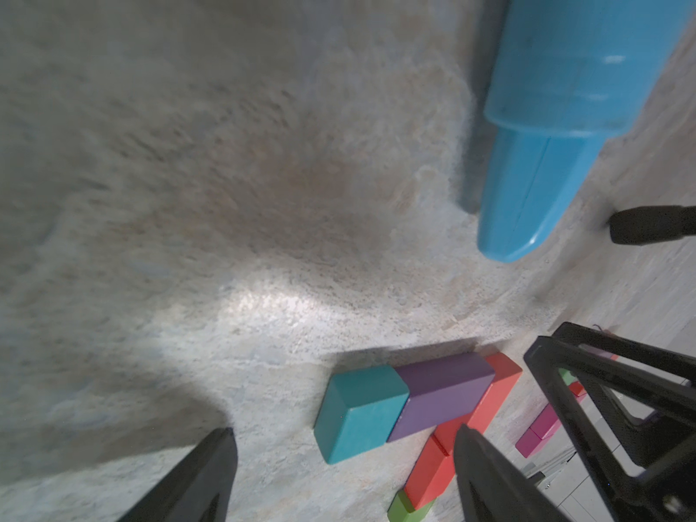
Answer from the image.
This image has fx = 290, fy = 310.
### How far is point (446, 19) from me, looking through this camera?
~2.6 inches.

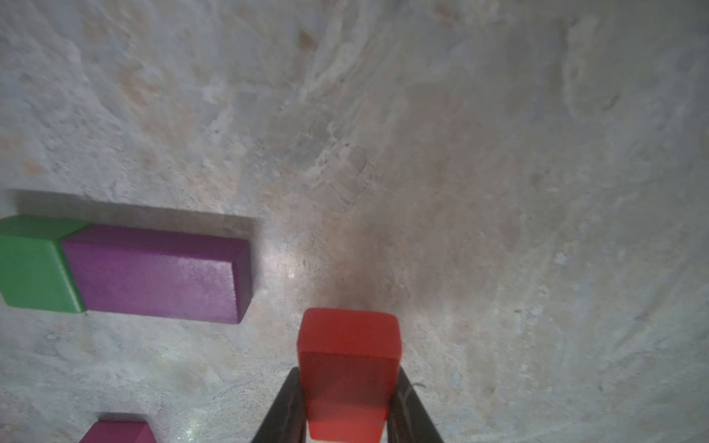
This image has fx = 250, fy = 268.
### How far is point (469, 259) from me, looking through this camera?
~4.1 inches.

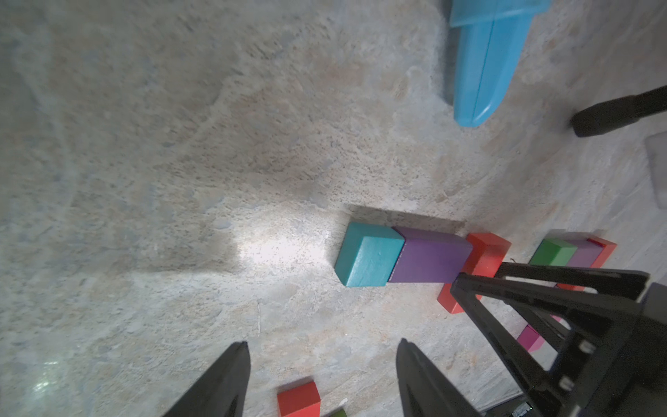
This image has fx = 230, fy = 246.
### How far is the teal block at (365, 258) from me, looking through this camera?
~4.6 inches.

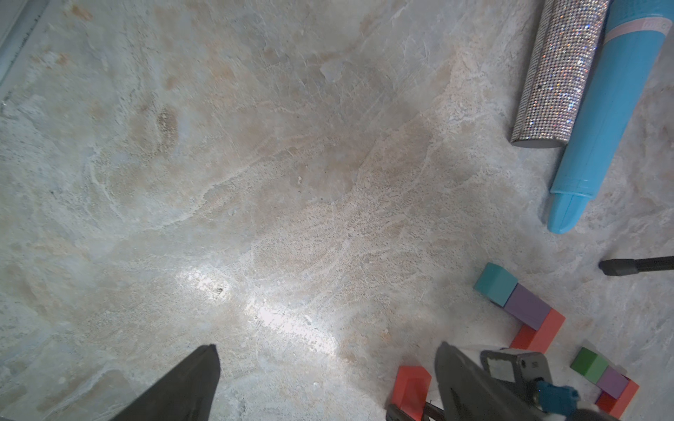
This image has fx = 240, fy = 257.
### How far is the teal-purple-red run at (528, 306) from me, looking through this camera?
~9.4 inches.

